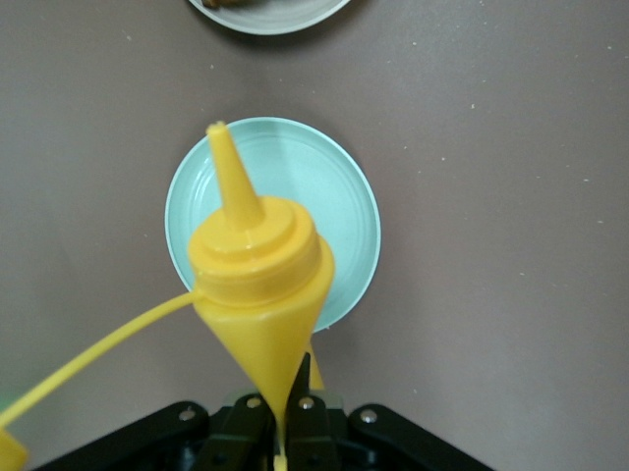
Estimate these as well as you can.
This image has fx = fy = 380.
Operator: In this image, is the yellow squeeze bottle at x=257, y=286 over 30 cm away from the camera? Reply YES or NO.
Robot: NO
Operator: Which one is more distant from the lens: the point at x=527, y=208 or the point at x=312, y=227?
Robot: point at x=527, y=208
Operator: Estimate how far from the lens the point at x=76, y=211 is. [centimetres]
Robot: 40.4
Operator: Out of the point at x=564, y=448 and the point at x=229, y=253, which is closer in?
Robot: point at x=229, y=253
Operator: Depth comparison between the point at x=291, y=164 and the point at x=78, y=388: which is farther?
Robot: point at x=78, y=388
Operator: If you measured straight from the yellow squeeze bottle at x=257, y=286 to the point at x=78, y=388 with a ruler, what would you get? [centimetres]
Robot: 48.2
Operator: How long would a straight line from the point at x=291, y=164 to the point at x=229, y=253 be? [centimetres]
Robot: 24.9
